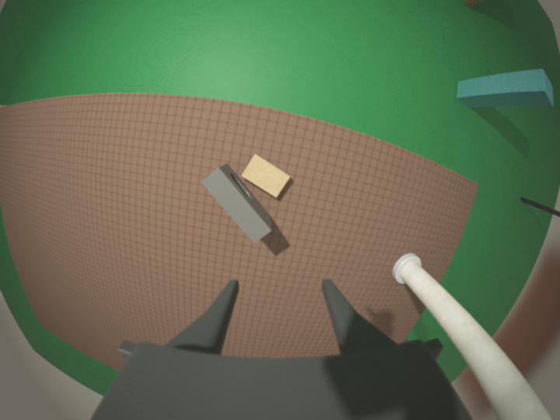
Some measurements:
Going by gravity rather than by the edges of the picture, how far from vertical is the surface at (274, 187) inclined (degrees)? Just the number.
90
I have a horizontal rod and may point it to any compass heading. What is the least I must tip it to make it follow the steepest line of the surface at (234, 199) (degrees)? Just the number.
0
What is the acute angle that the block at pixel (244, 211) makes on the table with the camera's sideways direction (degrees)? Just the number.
53
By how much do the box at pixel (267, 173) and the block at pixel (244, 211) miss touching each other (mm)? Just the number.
8
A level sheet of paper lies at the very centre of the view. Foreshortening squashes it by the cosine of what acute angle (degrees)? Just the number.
17
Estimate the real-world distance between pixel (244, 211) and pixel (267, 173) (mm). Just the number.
96
